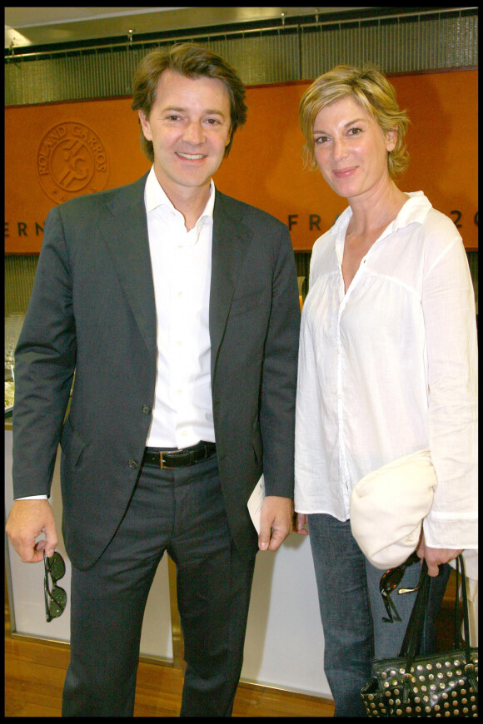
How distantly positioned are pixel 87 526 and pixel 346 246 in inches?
37.3

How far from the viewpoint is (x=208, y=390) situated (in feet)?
4.84

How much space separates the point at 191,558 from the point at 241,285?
2.30 feet

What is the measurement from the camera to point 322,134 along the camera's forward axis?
1472 mm

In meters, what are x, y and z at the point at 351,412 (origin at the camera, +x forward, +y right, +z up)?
(1.41, 0.26, -0.12)

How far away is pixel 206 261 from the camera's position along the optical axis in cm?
149

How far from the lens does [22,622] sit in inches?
97.2

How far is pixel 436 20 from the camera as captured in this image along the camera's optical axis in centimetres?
313

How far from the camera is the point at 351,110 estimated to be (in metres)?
1.42

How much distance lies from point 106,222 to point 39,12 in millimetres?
2755

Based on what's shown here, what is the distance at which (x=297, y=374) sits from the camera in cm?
156

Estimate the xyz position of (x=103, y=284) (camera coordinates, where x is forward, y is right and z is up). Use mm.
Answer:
(1393, -318, 180)

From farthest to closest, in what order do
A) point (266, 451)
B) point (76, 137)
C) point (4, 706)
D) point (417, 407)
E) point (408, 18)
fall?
point (76, 137), point (408, 18), point (4, 706), point (266, 451), point (417, 407)

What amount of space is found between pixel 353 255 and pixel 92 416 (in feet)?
2.44

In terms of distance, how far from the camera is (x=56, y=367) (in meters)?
1.45

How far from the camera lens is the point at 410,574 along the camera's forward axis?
1.38 m

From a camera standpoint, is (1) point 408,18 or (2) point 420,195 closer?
(2) point 420,195

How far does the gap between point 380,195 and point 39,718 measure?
1.97 m

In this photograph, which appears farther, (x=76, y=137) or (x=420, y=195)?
(x=76, y=137)

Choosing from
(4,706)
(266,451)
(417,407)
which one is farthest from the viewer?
(4,706)

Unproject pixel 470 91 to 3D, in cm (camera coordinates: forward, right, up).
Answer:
(306, 116, 137)

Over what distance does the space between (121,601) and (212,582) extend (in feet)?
0.78

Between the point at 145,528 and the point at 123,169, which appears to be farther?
the point at 123,169
